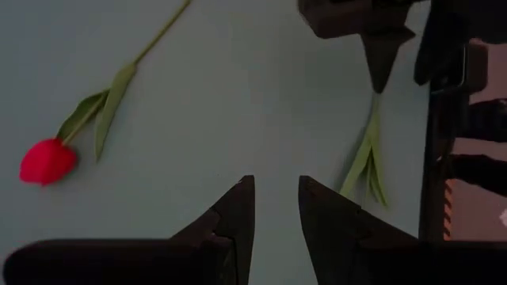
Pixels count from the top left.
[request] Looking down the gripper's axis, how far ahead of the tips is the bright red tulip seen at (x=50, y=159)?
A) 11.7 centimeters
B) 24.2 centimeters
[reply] A) 11.7 centimeters
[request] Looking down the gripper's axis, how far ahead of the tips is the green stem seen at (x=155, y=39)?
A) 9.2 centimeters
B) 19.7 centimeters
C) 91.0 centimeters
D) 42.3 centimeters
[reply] B) 19.7 centimeters
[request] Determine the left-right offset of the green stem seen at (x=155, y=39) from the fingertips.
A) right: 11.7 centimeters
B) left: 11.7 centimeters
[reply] B) left: 11.7 centimeters
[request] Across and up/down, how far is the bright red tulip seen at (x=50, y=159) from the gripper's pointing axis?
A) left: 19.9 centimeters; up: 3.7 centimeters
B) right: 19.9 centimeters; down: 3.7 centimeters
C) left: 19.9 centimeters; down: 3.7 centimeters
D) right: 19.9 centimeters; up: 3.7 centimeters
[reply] C) left: 19.9 centimeters; down: 3.7 centimeters
